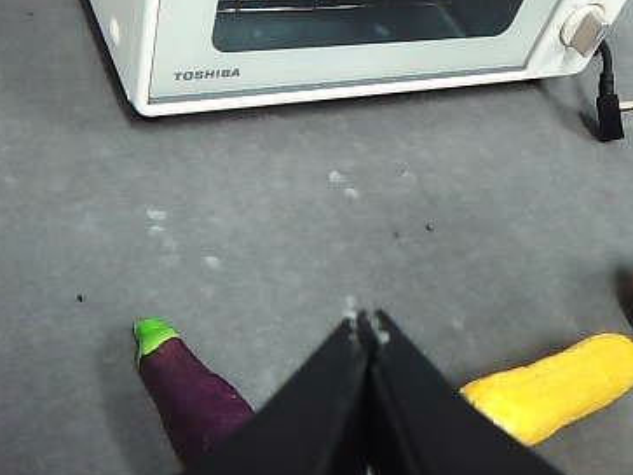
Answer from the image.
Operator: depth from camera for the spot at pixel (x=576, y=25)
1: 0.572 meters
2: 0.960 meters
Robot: 1: 0.572 meters
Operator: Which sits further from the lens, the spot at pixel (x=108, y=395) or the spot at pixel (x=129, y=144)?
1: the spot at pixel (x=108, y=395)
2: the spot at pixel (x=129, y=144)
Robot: 2: the spot at pixel (x=129, y=144)
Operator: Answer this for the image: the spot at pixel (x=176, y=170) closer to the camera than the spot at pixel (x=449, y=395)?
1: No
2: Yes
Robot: 1: No
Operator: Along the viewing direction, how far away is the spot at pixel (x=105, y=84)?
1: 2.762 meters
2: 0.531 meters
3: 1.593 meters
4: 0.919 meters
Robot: 2: 0.531 meters
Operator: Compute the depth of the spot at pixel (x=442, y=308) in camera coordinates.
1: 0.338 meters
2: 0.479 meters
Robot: 2: 0.479 meters
